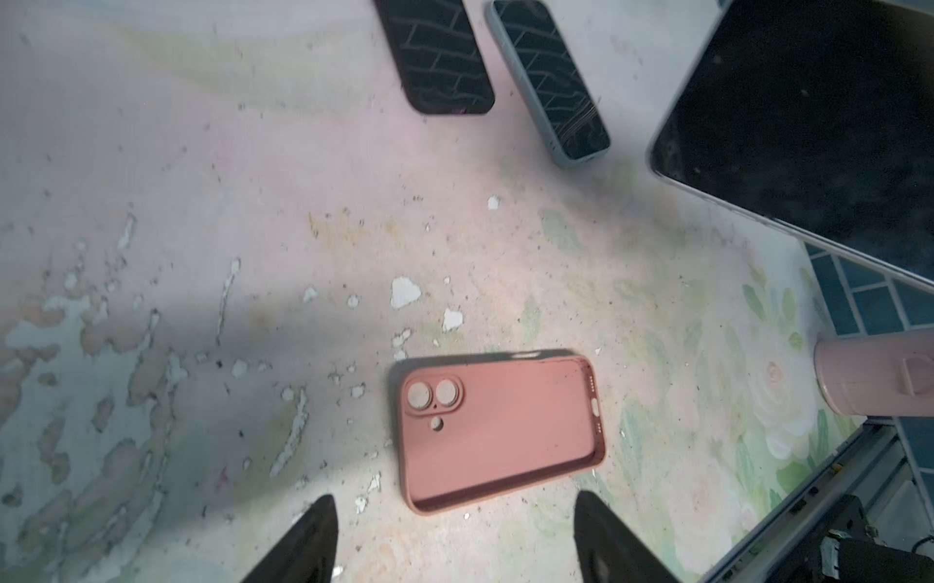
Report fingertip-to-salmon-pink soft phone case at pixel (x=501, y=428) range. I need it in cm. -> 12.2
How deep is the black phone at pixel (x=429, y=33) relative to the fingertips, in the gripper's pointing direction in cm? -> 24.5
Which way should you move, and how far in each direction, so you point directly at the black phone at pixel (x=429, y=33) in cm? Count right and up as positive. -> (-1.4, 15.6)
